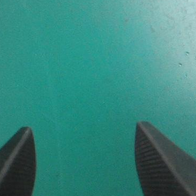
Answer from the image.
[INFO] the bare teal-green cover seen at (73, 40) distance (gripper tips) (centimeters): 22.2
